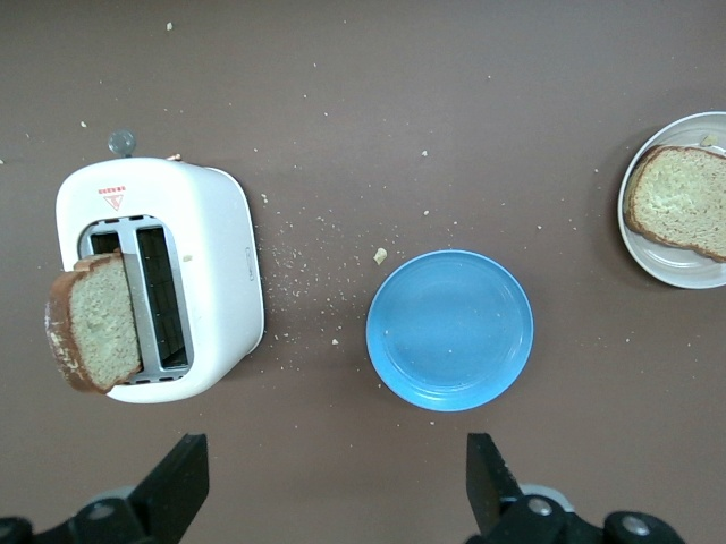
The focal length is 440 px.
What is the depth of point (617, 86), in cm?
50.2
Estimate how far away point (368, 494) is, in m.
0.584
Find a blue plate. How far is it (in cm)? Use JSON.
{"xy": [449, 328], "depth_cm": 54.2}
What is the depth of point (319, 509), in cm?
58.9
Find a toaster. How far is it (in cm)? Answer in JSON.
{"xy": [177, 218], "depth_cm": 37.5}
